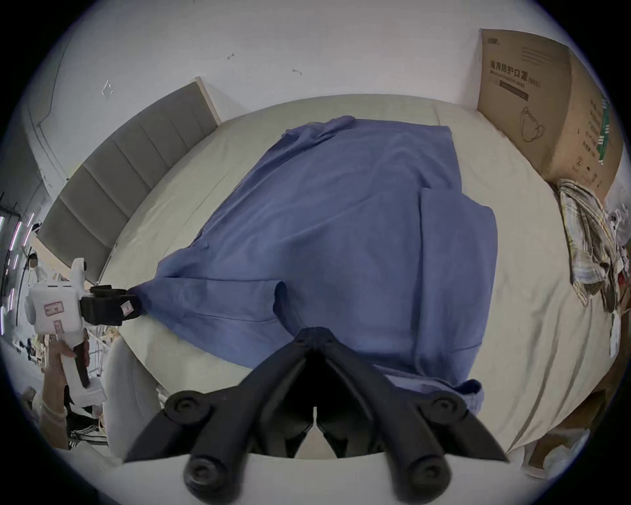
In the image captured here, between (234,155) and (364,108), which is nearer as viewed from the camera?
(234,155)

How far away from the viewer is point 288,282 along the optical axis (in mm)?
218

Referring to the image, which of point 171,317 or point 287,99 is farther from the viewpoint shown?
point 287,99

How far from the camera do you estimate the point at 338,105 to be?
0.584 metres

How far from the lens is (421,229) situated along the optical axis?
215mm

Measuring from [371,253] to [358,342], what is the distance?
10.3 centimetres

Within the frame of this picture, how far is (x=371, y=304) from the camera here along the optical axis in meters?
0.186

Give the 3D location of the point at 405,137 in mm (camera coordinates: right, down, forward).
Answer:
(207, -267, 348)

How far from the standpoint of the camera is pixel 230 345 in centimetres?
18.7

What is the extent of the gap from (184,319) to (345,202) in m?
0.290

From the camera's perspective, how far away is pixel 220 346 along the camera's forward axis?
0.622 ft

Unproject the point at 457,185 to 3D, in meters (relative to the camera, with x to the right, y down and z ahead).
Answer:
(0.245, -0.116, 0.248)

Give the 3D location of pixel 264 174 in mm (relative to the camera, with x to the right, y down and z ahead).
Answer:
(-105, -161, 351)

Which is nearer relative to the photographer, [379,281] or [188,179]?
[379,281]

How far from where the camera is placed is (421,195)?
240 mm

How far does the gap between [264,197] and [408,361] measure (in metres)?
0.318

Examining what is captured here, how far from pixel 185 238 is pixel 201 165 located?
0.354 meters

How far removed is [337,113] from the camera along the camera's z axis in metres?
0.522

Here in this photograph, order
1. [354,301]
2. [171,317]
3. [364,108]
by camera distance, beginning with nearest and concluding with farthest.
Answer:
[354,301]
[171,317]
[364,108]

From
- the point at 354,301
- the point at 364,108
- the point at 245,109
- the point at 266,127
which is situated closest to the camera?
the point at 354,301

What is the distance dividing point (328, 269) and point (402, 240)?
0.328 feet

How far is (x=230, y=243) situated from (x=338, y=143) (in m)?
0.314

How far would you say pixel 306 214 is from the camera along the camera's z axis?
0.876 feet
